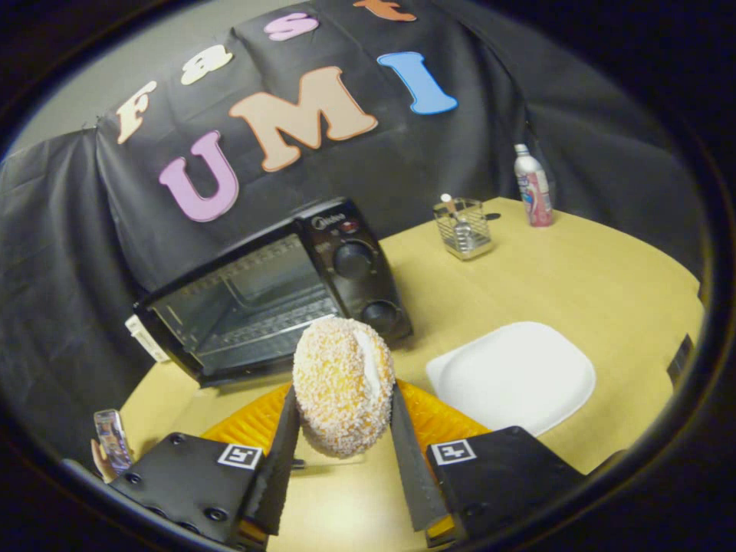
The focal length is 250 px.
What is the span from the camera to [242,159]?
57.7 centimetres

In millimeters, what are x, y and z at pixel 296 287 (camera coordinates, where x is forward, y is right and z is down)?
(456, -134, 23)

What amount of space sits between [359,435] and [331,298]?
16.7 centimetres

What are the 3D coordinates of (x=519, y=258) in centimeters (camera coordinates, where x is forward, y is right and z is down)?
(37.7, 26.2, -3.7)

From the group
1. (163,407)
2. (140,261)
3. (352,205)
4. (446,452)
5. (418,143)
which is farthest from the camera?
(140,261)

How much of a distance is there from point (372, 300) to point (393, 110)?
2.055 ft

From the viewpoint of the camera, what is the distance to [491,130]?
22.11 inches

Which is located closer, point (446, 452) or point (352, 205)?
point (446, 452)

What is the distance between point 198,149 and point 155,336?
0.67 m

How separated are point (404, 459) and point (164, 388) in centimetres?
55.4

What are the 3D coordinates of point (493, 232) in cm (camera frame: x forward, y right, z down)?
(50.0, 27.9, -11.1)

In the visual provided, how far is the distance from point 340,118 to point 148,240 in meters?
0.82

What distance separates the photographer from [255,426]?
7.9cm

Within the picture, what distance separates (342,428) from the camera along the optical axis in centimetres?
9.7

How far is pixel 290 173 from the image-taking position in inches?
24.08

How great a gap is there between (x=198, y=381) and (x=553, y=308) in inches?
19.25

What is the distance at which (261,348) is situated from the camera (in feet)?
1.04

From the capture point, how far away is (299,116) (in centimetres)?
52.7

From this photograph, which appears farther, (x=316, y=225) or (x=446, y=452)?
(x=316, y=225)

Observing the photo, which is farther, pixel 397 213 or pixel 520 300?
pixel 397 213

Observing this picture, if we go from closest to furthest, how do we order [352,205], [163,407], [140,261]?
[352,205] → [163,407] → [140,261]

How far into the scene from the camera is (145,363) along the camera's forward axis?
1.988 feet

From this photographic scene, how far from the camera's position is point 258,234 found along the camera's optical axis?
221 millimetres
